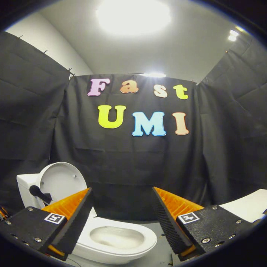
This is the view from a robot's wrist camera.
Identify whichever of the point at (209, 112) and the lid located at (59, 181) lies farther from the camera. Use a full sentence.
When the point at (209, 112) and the lid located at (59, 181) are compared by camera distance, the farther is the point at (209, 112).

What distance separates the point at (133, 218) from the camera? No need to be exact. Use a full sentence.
The point at (133, 218) appears at a camera distance of 89 cm.

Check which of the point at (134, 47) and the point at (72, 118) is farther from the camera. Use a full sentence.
Ranking the point at (134, 47) and the point at (72, 118) by depth, the farther comes out as the point at (134, 47).

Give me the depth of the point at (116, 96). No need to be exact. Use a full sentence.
The distance between the camera and the point at (116, 96) comes out to 138 cm.

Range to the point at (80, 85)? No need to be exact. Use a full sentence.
The point at (80, 85) appears at a camera distance of 142 cm.

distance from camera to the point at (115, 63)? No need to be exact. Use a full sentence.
The camera is separated from the point at (115, 63) by 288 cm.

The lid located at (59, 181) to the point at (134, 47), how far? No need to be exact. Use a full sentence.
The 3D distance between the lid located at (59, 181) and the point at (134, 47) comes to 327 cm.

